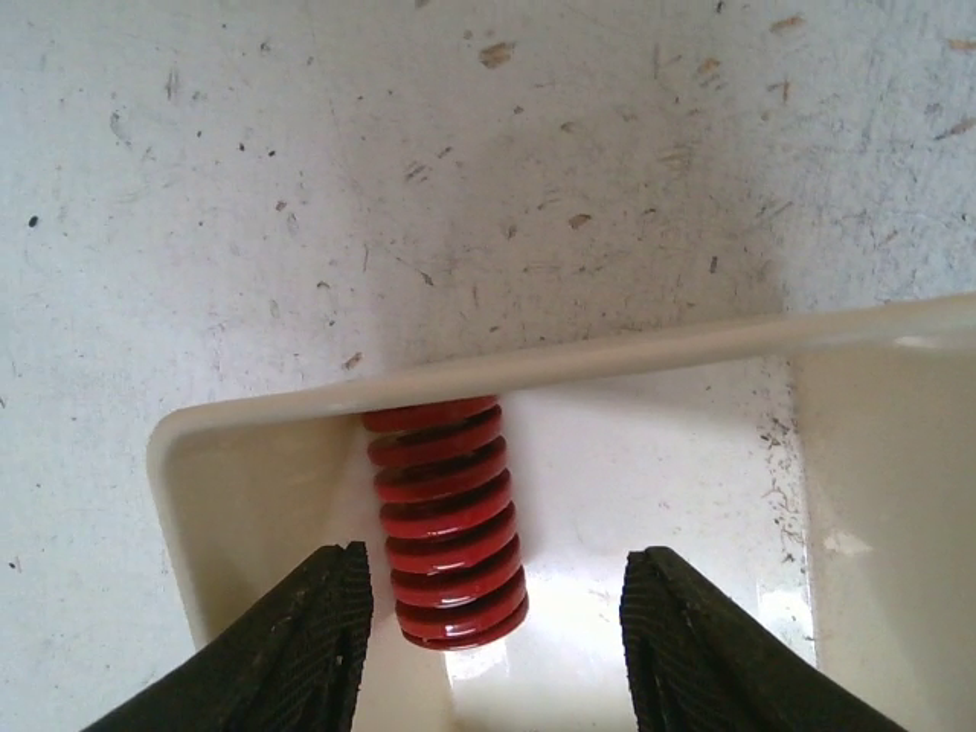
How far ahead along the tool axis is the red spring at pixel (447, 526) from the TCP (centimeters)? That'd be 2.3 cm.
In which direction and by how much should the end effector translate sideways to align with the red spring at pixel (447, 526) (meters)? That's 0.011 m to the left.
